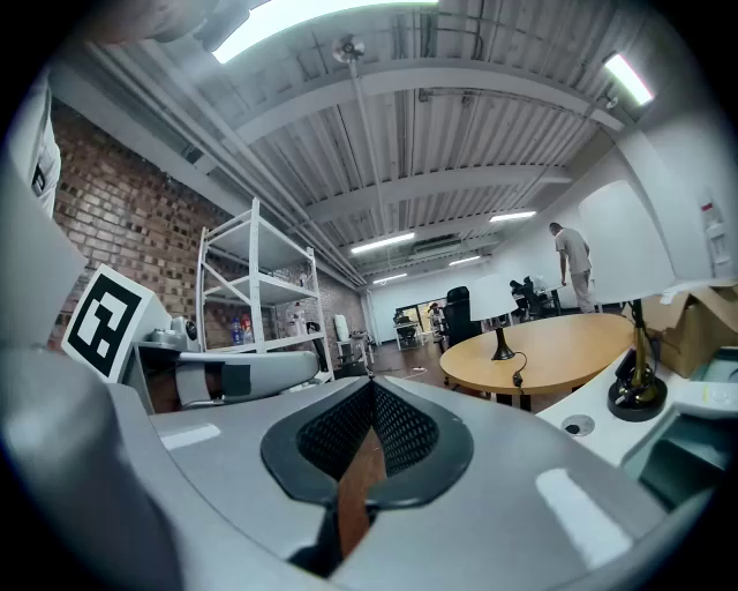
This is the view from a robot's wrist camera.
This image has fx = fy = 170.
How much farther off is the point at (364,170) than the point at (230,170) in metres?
0.83 meters
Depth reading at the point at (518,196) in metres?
3.06 meters
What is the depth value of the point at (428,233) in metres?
3.99 meters
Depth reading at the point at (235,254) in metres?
1.37 meters
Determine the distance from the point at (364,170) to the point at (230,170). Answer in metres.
1.67 meters
